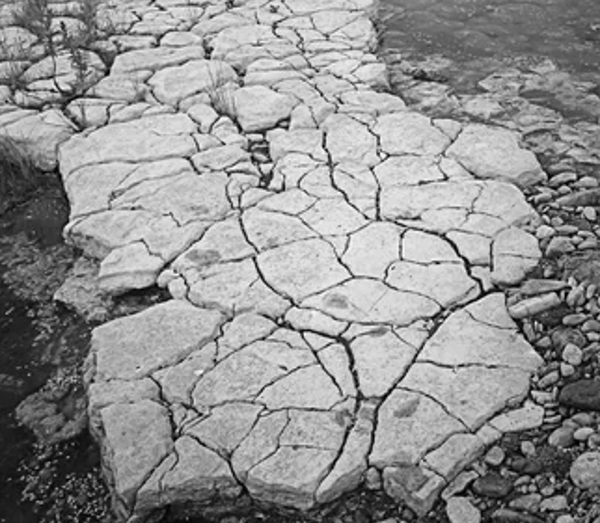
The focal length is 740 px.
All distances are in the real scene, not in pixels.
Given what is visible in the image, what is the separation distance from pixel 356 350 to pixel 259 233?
2.88 ft

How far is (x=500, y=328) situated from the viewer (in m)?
2.85

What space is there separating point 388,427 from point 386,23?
3.88 m

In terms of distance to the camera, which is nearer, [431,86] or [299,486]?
[299,486]

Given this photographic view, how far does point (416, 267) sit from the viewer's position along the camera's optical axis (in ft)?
10.4

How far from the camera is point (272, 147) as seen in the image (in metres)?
4.04

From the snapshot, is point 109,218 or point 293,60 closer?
point 109,218

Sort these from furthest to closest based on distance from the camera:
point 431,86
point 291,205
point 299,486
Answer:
point 431,86, point 291,205, point 299,486

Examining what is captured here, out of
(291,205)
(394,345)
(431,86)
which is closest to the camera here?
(394,345)

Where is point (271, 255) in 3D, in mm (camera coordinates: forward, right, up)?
(3327, -121, 28)

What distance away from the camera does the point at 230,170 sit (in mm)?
3926

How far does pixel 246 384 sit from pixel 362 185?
4.34 feet

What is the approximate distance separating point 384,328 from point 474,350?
1.18 ft

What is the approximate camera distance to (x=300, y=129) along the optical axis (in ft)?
13.7

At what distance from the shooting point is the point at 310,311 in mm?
3025

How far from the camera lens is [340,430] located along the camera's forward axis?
8.39 ft

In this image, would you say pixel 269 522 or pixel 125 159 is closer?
pixel 269 522

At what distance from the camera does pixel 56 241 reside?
12.5 feet

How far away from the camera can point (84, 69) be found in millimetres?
4861

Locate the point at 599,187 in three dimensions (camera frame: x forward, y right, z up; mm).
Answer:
(3565, 1495, 370)

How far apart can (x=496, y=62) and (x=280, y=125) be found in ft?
5.48

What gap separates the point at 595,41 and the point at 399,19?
4.90 feet

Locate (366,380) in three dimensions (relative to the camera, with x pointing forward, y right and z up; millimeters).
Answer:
(2714, 244, -428)
